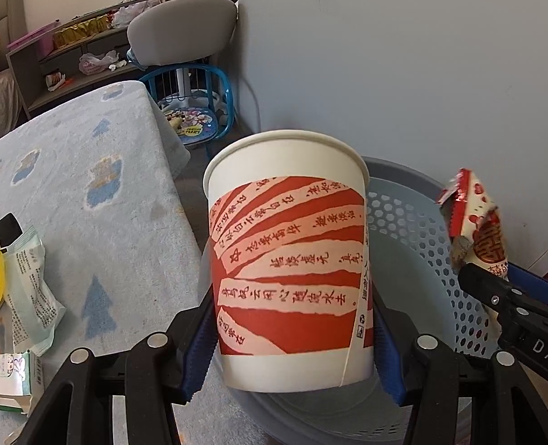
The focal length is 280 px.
The distance between the camera and the spot at 325,369 comes out to 73 millimeters.
The estimated depth of the spot at 465,285 from the camera is 138 millimeters.
From the viewpoint of this photo, the spot at 384,59 is 314 millimeters away.
The spot at 312,108 has a depth from the camera of 536 millimeters.
Depth comparison of the spot at 100,245 and the spot at 321,0: the farther is the spot at 321,0.
